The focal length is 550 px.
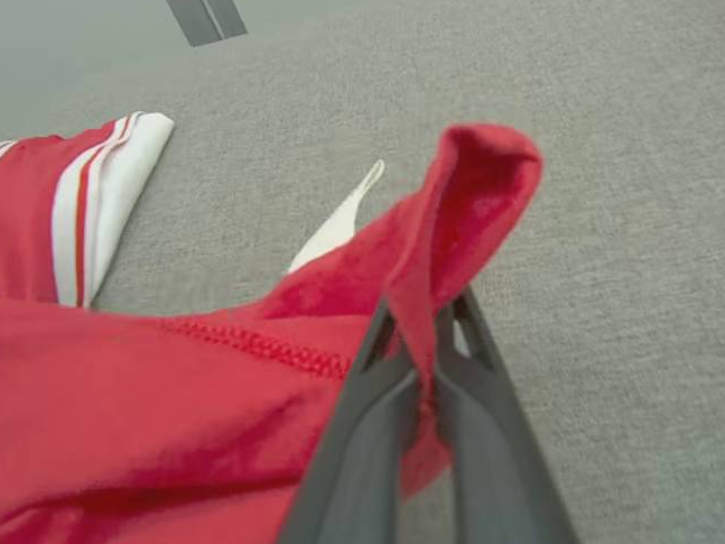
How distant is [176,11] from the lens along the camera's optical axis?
681 millimetres

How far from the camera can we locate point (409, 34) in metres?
0.305

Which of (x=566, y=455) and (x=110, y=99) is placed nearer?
(x=566, y=455)

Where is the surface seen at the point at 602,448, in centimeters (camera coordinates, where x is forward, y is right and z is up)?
(13.5, 6.0, -4.4)

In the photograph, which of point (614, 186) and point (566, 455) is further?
point (614, 186)

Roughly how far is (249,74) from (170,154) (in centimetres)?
7.8

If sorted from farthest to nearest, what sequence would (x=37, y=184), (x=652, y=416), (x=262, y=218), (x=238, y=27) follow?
(x=238, y=27)
(x=37, y=184)
(x=262, y=218)
(x=652, y=416)

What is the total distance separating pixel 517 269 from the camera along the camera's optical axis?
0.572 feet

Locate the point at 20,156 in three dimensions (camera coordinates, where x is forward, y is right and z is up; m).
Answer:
(0.284, -0.171, 0.058)

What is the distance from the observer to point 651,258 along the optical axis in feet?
0.533

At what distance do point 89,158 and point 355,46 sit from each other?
154mm

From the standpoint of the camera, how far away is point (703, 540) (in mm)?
118

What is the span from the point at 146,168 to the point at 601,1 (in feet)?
0.801

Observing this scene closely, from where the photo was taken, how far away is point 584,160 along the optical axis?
196 mm

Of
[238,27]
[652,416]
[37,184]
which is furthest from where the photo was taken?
[238,27]

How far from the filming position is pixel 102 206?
242mm

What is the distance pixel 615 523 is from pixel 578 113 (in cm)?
15.4

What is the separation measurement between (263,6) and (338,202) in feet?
1.825

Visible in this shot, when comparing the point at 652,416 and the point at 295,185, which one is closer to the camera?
the point at 652,416

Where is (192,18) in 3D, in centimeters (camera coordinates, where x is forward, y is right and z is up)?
(68.8, -21.2, 31.6)

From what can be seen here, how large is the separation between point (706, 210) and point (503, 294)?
0.234ft

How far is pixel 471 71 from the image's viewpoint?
25.7 centimetres

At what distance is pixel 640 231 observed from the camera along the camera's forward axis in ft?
0.557
